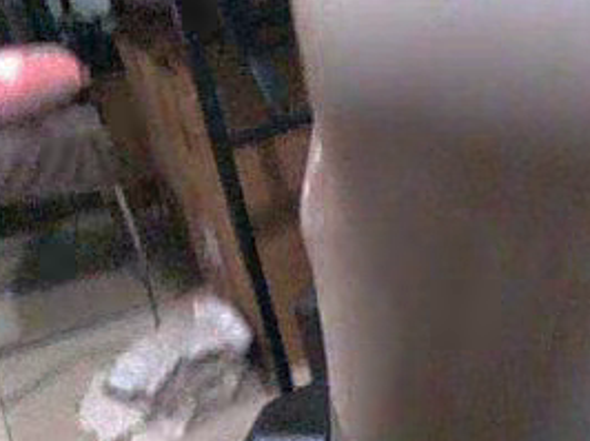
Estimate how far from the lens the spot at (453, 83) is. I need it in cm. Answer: 5.9 cm.
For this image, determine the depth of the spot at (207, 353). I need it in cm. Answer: 132.9 cm or so.
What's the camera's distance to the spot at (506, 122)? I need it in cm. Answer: The spot at (506, 122) sits about 5.8 cm away.
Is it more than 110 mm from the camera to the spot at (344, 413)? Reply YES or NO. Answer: NO
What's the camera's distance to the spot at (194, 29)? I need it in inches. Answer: Around 41.7 in.
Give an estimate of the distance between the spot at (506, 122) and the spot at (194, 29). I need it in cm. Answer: roughly 103.0 cm
